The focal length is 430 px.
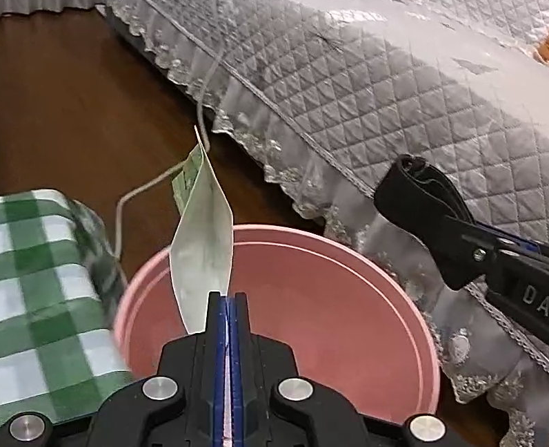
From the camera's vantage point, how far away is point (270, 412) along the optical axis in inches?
3.12

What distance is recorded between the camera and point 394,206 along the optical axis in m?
0.203

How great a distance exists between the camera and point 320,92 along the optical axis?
26.05 inches

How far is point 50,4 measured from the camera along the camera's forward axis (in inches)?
66.29

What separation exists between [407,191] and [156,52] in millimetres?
1110

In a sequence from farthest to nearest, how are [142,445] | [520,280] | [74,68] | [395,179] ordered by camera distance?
[74,68]
[395,179]
[520,280]
[142,445]

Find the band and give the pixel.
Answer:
[408, 180]

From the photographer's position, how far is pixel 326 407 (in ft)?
0.249

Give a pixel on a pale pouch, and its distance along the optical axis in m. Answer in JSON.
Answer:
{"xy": [205, 225], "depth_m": 0.150}

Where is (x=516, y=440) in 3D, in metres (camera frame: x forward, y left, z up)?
(0.486, -0.360, -0.316)

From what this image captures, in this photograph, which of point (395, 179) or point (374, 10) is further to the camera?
point (374, 10)

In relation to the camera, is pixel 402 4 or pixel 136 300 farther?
pixel 402 4

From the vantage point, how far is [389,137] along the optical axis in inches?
22.83

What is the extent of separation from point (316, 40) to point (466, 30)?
0.439 metres

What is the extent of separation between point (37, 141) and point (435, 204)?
3.190 feet

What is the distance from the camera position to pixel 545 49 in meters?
0.785

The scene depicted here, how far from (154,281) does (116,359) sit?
0.113 metres

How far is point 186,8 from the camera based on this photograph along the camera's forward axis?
0.932 metres

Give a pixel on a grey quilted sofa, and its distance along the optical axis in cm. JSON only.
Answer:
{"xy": [436, 59], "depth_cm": 51.3}

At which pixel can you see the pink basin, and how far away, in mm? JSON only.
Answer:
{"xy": [332, 301], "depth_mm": 412}

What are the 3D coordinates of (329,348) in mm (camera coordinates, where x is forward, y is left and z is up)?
(436, -60, -132)
